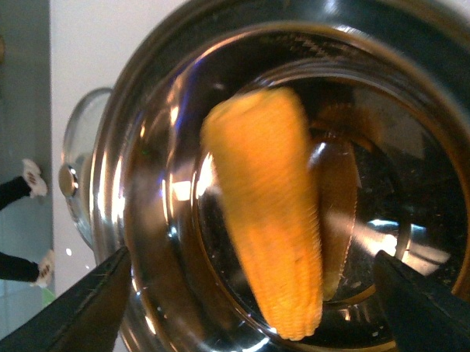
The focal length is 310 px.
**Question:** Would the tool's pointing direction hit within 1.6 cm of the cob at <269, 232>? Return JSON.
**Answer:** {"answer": false}

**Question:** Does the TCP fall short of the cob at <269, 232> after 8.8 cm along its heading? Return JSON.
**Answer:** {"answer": false}

